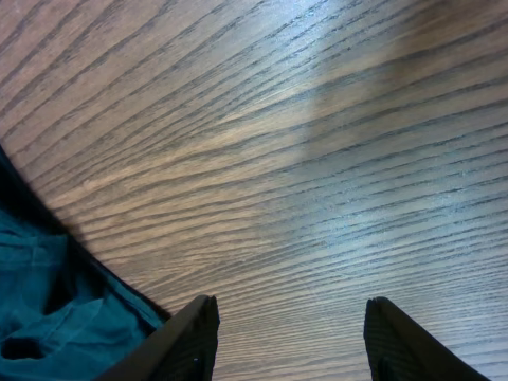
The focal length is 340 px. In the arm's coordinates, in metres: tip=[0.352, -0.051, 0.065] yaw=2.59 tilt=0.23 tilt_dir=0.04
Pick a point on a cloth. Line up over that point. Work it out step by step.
Cloth: at (52, 319)
Spot straight below the gripper: (321, 183)
Offset right in the picture ≈ -0.192 m
Offset up in the picture ≈ -0.133 m
Picture right, in the arm's axes = (cos(yaw), sin(yaw)) = (cos(2.59), sin(2.59)) = (-0.852, 0.524)
Picture up, in the arm's axes = (-sin(yaw), cos(yaw)) = (-0.524, -0.852)
Move = offset right × picture right + offset up × picture up = -0.192 × (-0.852, 0.524) + (-0.133) × (-0.524, -0.852) = (0.233, 0.013) m
Target = tip + move = (0.352, -0.051) + (0.233, 0.013) = (0.585, -0.038) m
Length of the move = √(0.233² + 0.013²) = 0.233 m
Lined up to begin with (within 0.02 m)? 0.233 ≥ 0.02, so no
